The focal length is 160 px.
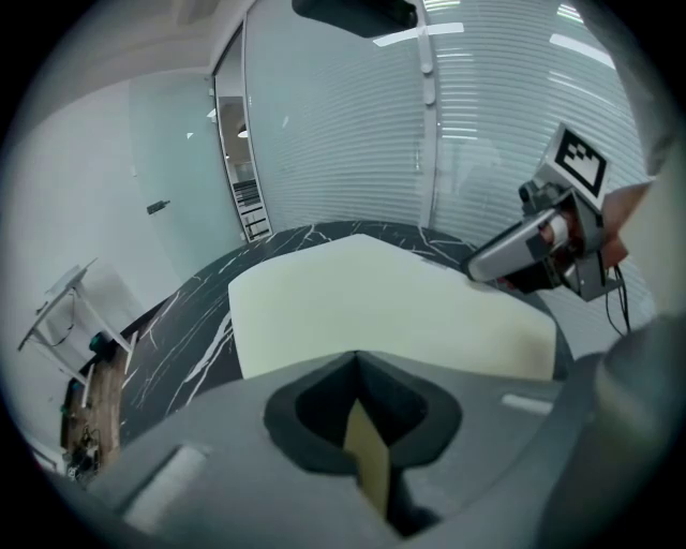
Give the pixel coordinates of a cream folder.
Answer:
[366, 299]

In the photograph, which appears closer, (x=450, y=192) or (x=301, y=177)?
(x=450, y=192)

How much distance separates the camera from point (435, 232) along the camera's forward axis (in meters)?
0.451

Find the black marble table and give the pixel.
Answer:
(182,331)

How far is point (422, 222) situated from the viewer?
0.493m

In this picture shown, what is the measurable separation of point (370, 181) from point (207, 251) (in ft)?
5.989

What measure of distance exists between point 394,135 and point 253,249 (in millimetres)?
564

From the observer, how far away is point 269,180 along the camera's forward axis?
891 millimetres

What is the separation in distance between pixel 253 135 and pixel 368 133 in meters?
0.859

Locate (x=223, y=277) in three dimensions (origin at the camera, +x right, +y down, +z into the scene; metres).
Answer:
(-0.303, 0.010, 0.336)

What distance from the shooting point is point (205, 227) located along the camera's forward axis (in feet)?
4.388

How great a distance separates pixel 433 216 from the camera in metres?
0.467

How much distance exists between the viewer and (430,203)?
448 mm

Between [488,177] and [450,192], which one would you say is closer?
[488,177]

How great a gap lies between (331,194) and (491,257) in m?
0.681

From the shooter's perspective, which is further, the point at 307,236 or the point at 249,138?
the point at 249,138

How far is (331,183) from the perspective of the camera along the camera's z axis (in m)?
0.647

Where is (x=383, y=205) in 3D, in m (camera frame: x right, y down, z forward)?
(0.127, -0.248, 0.561)

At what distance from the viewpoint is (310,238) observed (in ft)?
1.563
